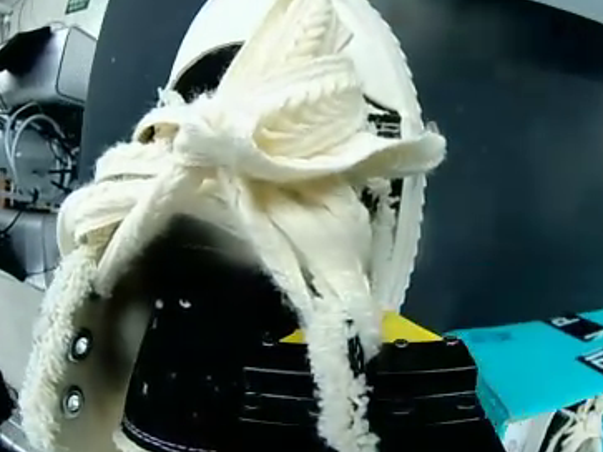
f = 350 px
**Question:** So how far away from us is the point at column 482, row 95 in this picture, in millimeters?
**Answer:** It's 304mm away.

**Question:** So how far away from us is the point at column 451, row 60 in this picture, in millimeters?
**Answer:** It's 302mm away.

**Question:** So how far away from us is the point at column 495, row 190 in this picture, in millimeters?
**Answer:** It's 315mm away.

